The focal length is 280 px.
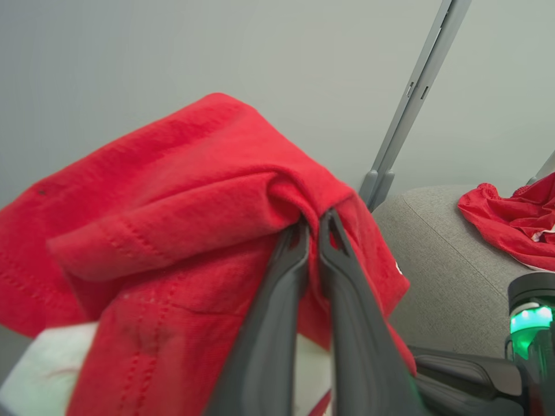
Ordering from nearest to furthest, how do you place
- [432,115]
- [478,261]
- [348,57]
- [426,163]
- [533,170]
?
[478,261]
[348,57]
[432,115]
[426,163]
[533,170]

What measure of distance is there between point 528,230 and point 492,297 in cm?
13.1

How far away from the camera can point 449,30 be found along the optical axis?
61.0cm

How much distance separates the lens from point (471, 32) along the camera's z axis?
2.050 ft

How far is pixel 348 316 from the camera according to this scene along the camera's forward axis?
6.4 centimetres

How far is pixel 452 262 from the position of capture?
0.412 m

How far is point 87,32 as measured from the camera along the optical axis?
42.0 centimetres

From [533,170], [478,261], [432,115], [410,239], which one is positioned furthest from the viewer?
[533,170]

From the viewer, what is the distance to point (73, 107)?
477mm

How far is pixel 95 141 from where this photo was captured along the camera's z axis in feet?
1.713

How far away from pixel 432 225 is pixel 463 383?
0.377 meters

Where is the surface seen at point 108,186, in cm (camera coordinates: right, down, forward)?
(-7.1, -0.9, 12.5)

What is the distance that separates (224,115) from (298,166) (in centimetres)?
6.0

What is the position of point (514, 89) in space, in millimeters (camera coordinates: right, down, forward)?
(753, -377, 793)

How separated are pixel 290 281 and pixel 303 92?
0.585 meters

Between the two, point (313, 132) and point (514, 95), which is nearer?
point (313, 132)

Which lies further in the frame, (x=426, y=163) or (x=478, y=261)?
(x=426, y=163)

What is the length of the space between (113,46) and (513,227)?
69.3 centimetres

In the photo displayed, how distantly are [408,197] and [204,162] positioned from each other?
509 mm

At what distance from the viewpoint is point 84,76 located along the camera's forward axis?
17.92 inches

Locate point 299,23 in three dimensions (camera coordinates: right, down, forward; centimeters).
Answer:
(4.0, -34.3, 50.3)

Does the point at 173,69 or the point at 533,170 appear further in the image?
the point at 533,170

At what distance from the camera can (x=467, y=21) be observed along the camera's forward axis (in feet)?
1.982
